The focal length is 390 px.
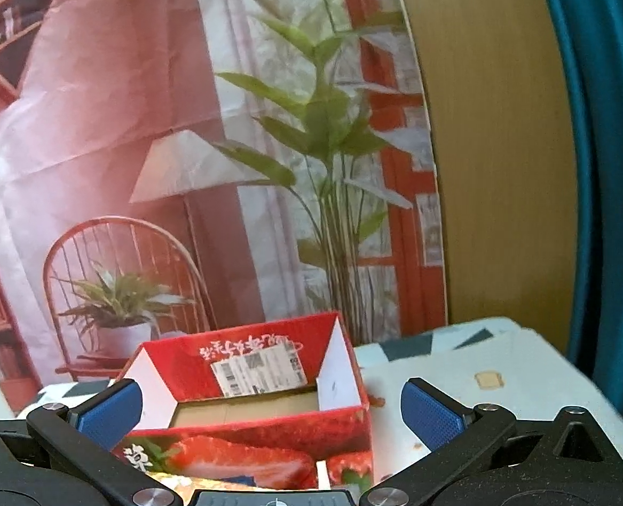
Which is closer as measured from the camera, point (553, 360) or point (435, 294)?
point (553, 360)

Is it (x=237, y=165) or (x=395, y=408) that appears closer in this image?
(x=395, y=408)

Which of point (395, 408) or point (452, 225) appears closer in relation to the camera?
point (395, 408)

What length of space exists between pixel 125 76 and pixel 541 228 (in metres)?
0.841

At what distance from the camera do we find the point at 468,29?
61.0cm

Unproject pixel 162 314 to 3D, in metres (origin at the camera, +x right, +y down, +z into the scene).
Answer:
(-0.319, 0.130, 0.807)

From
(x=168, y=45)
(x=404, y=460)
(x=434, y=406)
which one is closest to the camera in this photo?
(x=434, y=406)

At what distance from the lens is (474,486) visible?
0.182 ft

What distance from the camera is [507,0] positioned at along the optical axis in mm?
545

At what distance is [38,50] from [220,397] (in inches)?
32.02

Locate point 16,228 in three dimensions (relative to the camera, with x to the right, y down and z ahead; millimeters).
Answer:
(-675, -72, 742)

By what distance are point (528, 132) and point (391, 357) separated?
0.469 meters

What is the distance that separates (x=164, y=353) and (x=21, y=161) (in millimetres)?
578

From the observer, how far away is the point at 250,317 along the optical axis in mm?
821

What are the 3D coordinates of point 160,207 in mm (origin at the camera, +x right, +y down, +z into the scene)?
(-294, -94, 748)

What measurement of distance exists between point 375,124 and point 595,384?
0.582 meters

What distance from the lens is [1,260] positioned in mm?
758

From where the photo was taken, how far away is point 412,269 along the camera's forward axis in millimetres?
790

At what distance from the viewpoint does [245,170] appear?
2.419ft

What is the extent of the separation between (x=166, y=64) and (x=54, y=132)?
0.935ft

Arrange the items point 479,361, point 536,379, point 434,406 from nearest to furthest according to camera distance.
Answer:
point 434,406 < point 536,379 < point 479,361

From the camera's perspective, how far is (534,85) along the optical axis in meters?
0.579

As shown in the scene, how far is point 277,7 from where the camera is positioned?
65.5cm
